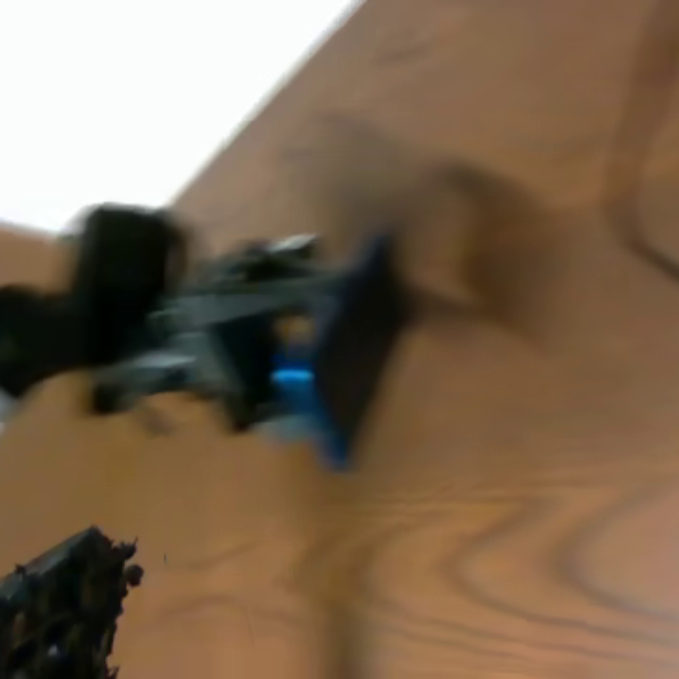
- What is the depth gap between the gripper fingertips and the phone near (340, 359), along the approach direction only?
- The phone near (340, 359) is 21.2 cm ahead.
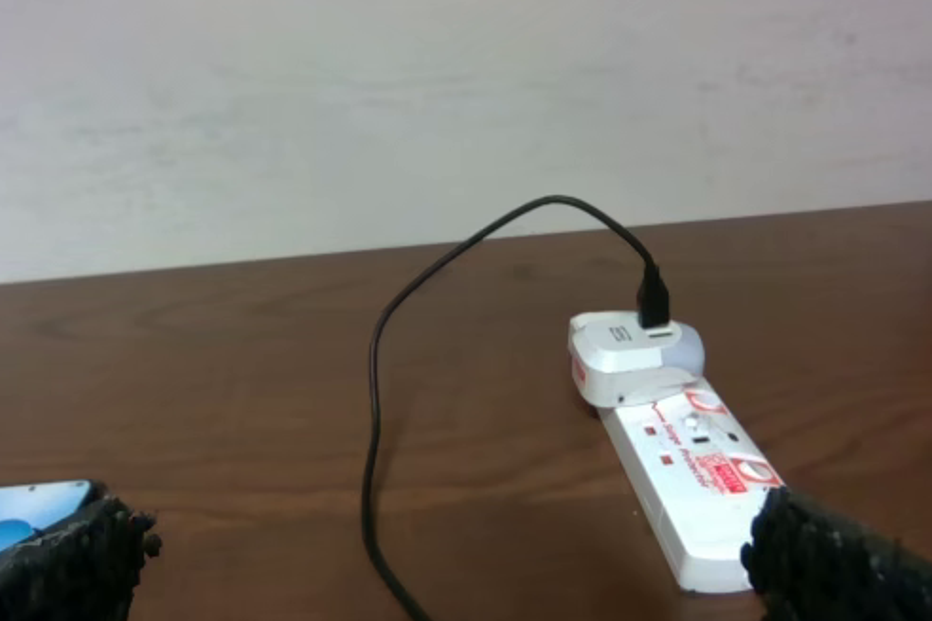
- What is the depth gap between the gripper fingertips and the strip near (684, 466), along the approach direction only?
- The strip near (684, 466) is 17.0 cm ahead.
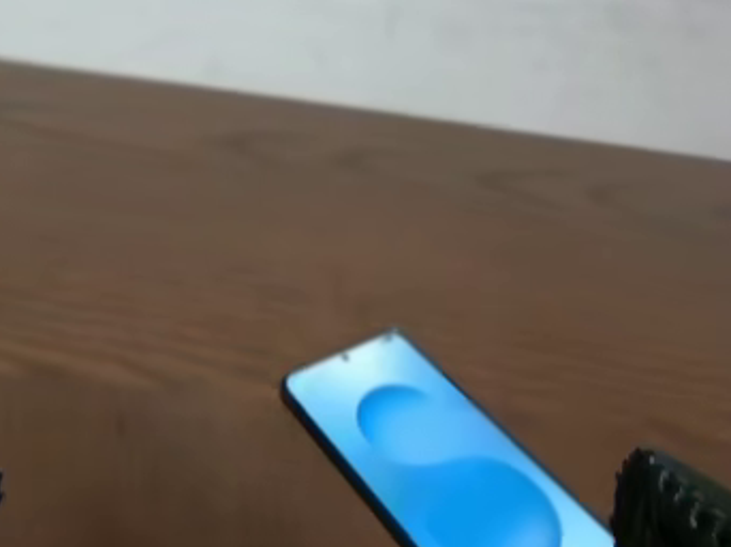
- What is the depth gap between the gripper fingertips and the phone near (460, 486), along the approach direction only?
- The phone near (460, 486) is 14.0 cm ahead.
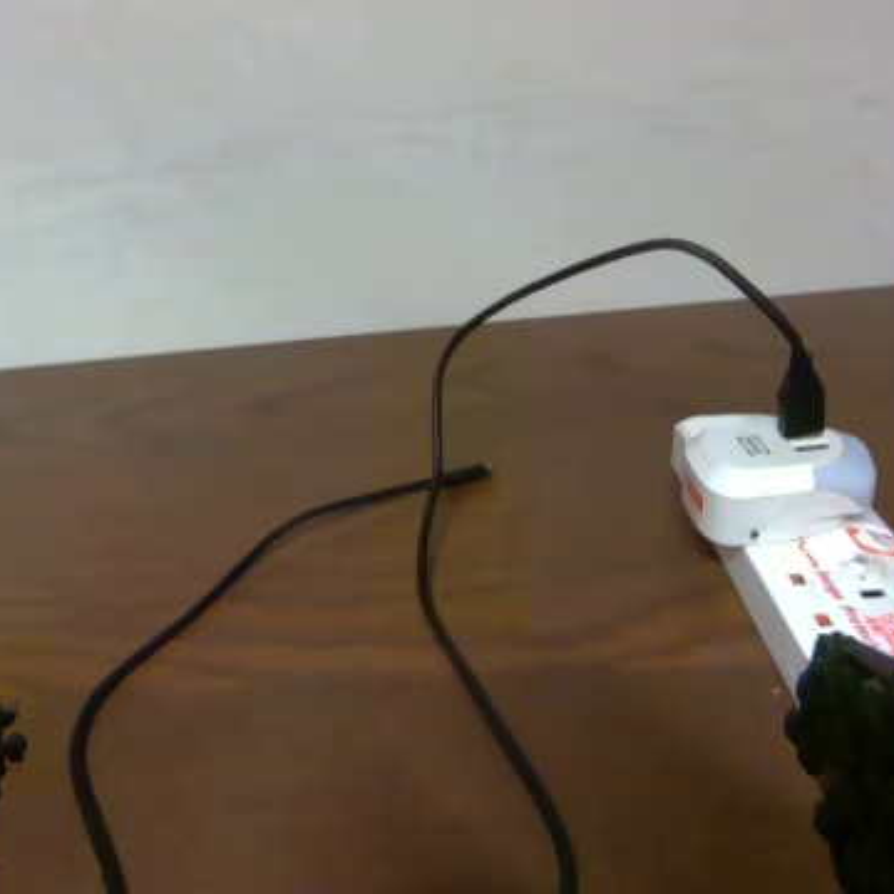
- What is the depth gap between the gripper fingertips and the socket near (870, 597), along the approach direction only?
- The socket near (870, 597) is 17.0 cm ahead.
